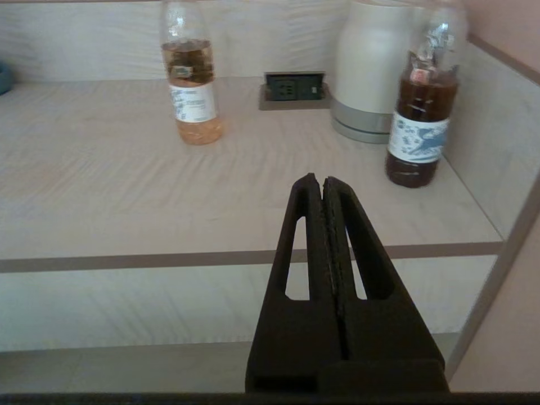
**Question:** distance camera the spot at <52, 292>
Use centimeters.
**Answer:** Approx. 40 centimeters.

**Question:** distance camera the spot at <118, 131>
Use centimeters.
**Answer:** Approx. 60 centimeters.

**Question:** distance camera the spot at <230, 297>
Use centimeters.
**Answer:** Approx. 41 centimeters.

**Question:** distance camera the spot at <408, 93>
Use centimeters.
**Answer:** Approx. 38 centimeters.

**Question:** distance camera the spot at <271, 220>
Use centimeters.
**Answer:** Approx. 41 centimeters.

**Question:** distance camera the spot at <139, 220>
Use centimeters.
**Answer:** Approx. 42 centimeters.

**Question:** How far off is the spot at <46, 103> from whoever took this picture in centimeters?
**Answer:** Approx. 71 centimeters.

